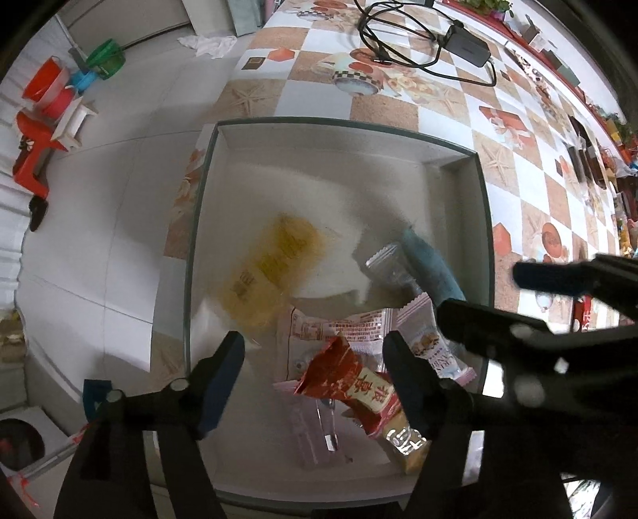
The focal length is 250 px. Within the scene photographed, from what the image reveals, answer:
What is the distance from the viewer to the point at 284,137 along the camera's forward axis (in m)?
0.17

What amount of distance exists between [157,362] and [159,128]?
668mm

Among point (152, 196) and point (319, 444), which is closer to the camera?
point (319, 444)

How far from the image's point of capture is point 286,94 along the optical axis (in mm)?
185

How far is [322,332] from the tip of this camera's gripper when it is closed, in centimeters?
2.4

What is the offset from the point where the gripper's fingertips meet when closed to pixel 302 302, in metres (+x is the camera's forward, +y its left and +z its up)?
(0.041, 0.008, 0.014)

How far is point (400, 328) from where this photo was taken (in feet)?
0.50

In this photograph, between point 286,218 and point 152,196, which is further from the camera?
point 152,196

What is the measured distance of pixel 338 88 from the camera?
18.8 centimetres

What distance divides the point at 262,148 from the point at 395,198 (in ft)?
0.37

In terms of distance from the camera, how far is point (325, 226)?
6.91 inches

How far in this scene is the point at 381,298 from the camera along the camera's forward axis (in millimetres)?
174

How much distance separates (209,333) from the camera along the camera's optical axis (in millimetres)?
166

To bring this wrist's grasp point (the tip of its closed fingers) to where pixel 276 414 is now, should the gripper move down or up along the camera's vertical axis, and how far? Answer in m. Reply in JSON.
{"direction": "down", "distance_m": 0.074}

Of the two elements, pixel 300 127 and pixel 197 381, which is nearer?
pixel 197 381

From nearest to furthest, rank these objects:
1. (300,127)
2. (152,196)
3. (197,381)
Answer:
(197,381), (300,127), (152,196)

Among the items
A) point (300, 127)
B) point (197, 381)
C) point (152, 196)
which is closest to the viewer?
point (197, 381)

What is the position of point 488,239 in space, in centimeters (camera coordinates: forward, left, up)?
(15.1, -13.1, 2.5)

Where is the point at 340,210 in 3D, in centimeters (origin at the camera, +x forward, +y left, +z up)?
(17.7, -1.9, 4.6)

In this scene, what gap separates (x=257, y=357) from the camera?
167 millimetres

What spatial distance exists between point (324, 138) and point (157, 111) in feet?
2.31

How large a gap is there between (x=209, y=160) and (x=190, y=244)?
0.06 meters

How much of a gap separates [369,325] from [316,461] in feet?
0.40

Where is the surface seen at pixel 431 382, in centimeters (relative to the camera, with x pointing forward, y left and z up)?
(7.8, -4.4, -4.1)

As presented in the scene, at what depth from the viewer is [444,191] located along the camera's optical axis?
0.18 metres

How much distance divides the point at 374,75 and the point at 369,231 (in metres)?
0.18

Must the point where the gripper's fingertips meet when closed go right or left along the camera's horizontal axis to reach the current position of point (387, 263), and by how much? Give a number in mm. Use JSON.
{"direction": "right", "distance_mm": 54}
